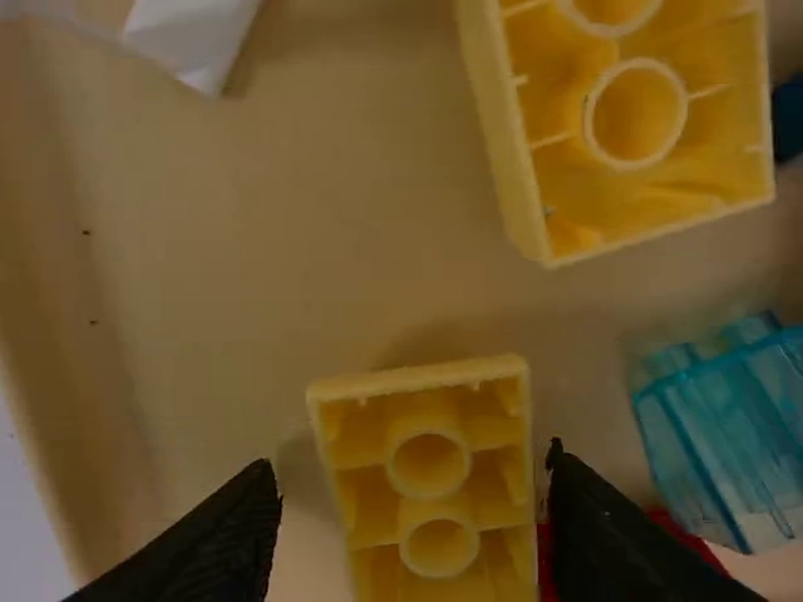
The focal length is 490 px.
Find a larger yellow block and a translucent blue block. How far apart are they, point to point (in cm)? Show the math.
Larger yellow block: at (640, 126), depth ≈ 6.4 cm
Translucent blue block: at (728, 428), depth ≈ 8.8 cm
Offset across the image ≈ 5.3 cm
Depth offset = 8.8 - 6.4 = 2.4 cm
Straight-line distance = √(offset across the image² + depth offset²) = √(5.3² + 2.4²) = 5.8 cm
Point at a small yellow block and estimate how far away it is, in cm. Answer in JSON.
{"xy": [433, 533], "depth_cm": 8.1}
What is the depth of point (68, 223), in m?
0.082
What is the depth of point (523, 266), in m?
0.091
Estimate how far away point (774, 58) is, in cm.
8.2
